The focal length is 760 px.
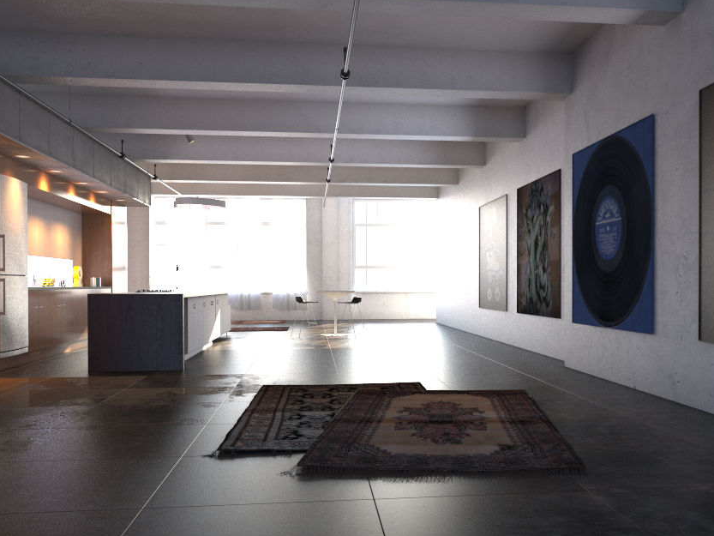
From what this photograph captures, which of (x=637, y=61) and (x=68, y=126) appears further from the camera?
(x=68, y=126)

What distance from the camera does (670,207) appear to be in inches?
267

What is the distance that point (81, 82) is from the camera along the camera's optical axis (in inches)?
368

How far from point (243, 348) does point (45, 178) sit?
3983 mm

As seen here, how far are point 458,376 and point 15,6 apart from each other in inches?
243

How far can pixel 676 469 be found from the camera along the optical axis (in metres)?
4.18

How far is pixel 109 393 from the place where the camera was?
25.1 ft

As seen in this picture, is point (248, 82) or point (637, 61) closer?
point (637, 61)

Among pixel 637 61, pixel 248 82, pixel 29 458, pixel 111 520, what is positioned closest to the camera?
pixel 111 520

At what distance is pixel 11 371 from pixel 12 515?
21.9ft

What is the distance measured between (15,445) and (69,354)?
23.5 ft

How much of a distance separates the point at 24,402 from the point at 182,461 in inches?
125

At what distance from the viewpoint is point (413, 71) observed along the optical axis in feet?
30.7

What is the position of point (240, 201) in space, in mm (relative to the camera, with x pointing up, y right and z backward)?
(2019, -3518, -23449)

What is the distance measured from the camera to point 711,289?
6.02 metres

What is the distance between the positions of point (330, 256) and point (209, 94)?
38.9ft

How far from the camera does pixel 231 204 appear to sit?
23.4 metres

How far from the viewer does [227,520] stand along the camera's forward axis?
343 centimetres

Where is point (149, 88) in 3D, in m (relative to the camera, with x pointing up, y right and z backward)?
(2.64, -3.05, -11.58)

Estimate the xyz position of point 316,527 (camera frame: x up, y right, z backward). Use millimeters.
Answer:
(-1135, -175, -3302)

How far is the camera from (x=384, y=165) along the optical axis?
15.4 meters

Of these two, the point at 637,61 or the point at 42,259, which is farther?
the point at 42,259

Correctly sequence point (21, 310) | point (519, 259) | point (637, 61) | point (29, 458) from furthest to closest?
1. point (519, 259)
2. point (21, 310)
3. point (637, 61)
4. point (29, 458)
